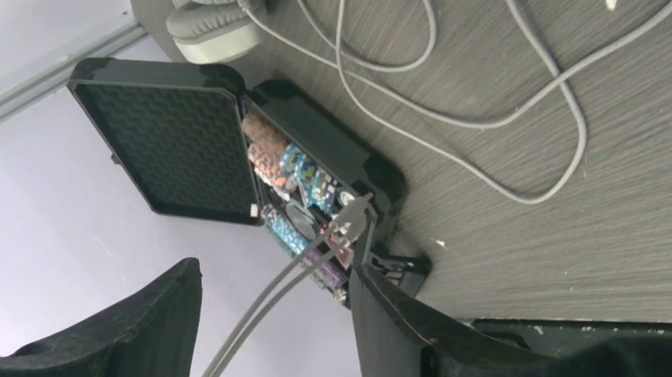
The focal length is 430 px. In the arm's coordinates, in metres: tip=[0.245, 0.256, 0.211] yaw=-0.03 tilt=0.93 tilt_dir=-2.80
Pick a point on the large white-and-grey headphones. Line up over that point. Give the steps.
Large white-and-grey headphones: at (213, 30)
Spot straight below the gripper: (611, 11)
Error right in the image ≈ -0.224 m
Error up in the image ≈ -0.122 m
Image right, in the arm's axes = (cos(yaw), sin(yaw)) = (cos(-0.03), sin(-0.03)) = (1.000, -0.030)
Image up, in the arm's axes = (-sin(yaw), cos(yaw)) = (0.030, 1.000)
Move = error right × image right + error up × image up = -0.224 × (1.000, -0.030) + (-0.122) × (0.030, 1.000) = (-0.228, -0.115) m
Target = tip + move = (0.245, 0.256) + (-0.228, -0.115) = (0.017, 0.141) m
Length of the move = √((-0.228)² + (-0.115)²) = 0.255 m
Lined up before the move (within 0.02 m)? 0.255 ≥ 0.02, so no
